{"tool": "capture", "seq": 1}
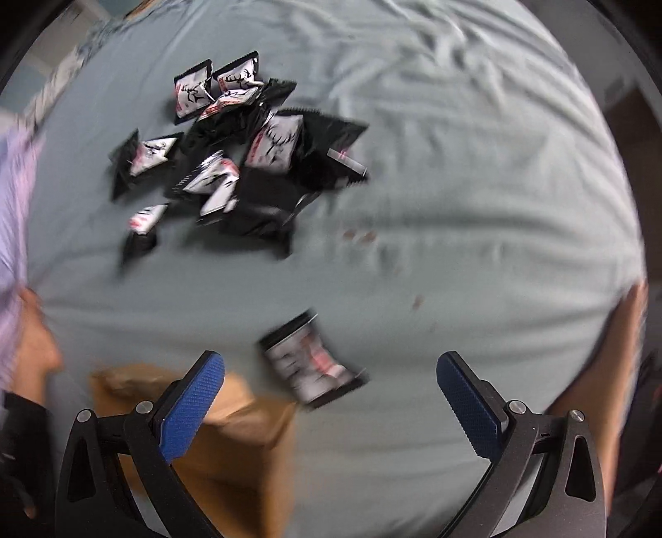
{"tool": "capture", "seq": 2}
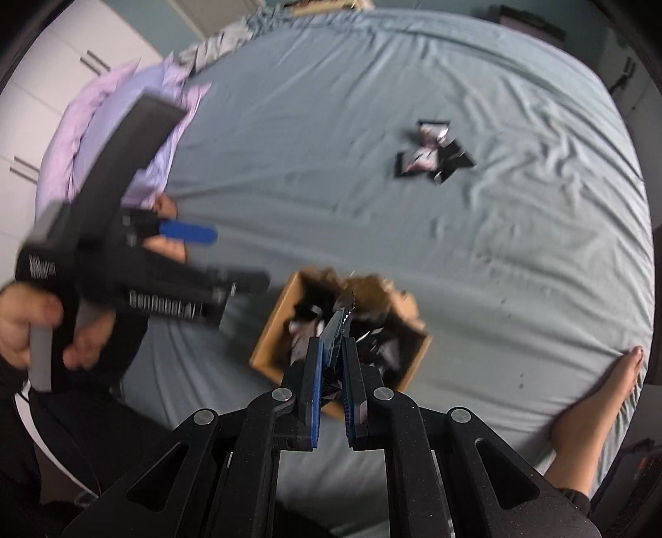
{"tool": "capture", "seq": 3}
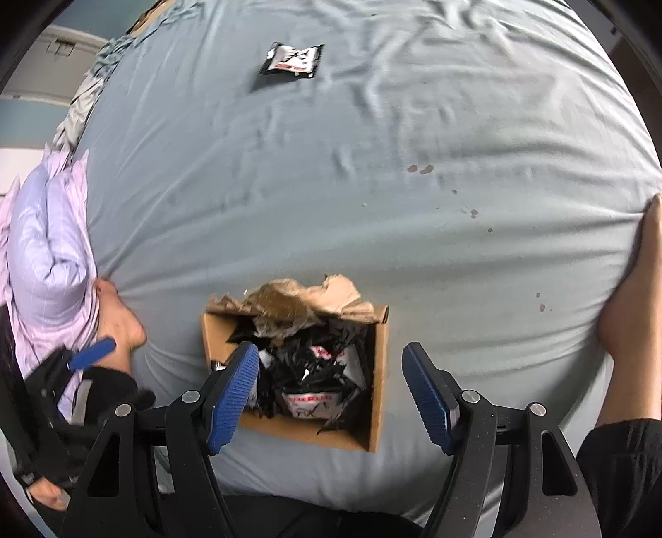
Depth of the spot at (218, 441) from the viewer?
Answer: I'd estimate 64mm.
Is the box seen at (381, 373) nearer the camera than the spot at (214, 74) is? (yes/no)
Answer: yes
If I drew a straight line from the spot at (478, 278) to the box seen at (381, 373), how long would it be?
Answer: It's about 134mm.
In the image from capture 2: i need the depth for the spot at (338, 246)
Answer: Roughly 374mm.
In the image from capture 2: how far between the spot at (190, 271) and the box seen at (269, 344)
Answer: Close to 210mm.
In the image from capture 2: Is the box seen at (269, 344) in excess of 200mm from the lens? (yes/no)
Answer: yes
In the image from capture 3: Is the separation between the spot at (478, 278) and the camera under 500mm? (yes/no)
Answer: yes
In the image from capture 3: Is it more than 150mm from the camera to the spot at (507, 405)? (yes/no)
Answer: yes
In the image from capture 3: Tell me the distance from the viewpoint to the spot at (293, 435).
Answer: Somewhere near 224mm.
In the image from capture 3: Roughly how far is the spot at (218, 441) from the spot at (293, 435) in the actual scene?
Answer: ~191mm
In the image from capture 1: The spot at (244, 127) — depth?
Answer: I'd say 189mm.
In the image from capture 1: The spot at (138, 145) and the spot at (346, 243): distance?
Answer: That's roughly 255mm.
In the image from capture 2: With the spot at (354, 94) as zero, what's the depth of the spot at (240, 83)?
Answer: Close to 123mm.
